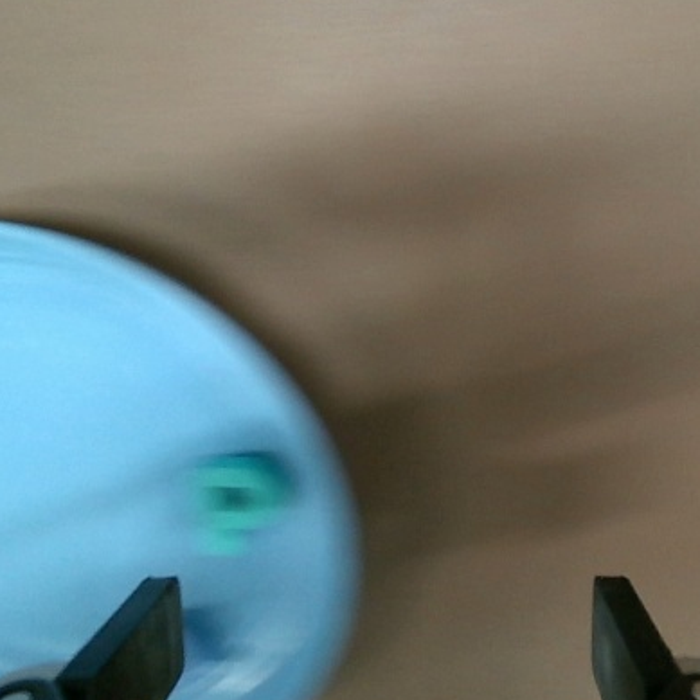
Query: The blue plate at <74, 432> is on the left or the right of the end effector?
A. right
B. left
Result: B
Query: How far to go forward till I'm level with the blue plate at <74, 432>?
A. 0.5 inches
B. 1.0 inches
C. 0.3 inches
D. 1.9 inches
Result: D
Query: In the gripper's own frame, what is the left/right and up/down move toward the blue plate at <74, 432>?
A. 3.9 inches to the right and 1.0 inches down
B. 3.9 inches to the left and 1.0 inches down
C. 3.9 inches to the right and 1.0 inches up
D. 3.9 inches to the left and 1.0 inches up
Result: D
